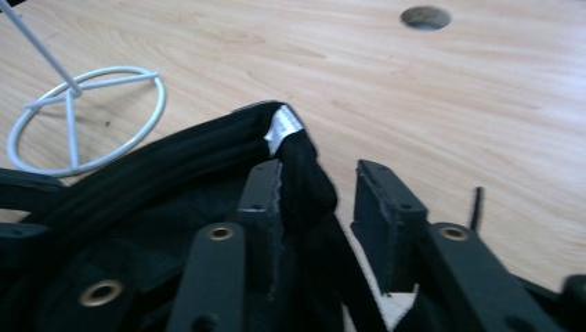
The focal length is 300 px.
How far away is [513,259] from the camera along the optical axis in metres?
0.160

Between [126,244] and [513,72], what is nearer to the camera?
[126,244]

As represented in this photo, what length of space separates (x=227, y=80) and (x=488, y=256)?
26.0 centimetres

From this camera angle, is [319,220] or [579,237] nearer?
[319,220]

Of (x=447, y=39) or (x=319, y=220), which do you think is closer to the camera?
(x=319, y=220)

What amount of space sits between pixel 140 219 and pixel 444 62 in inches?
10.67

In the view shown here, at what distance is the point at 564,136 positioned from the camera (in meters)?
0.203

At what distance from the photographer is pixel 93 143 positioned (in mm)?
249

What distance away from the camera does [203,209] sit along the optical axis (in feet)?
0.613

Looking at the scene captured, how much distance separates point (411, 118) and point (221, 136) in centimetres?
14.3

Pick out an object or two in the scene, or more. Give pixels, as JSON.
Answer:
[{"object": "white label", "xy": [281, 127]}]

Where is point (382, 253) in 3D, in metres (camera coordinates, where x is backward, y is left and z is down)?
(-0.082, -0.025, 0.024)

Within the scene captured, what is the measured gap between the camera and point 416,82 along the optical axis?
25.1cm

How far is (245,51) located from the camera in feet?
1.004

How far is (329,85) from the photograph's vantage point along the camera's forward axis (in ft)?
0.855

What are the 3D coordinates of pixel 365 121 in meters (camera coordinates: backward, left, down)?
(-0.231, -0.056, -0.034)

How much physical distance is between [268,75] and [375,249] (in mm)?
224

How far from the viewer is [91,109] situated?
0.908 ft
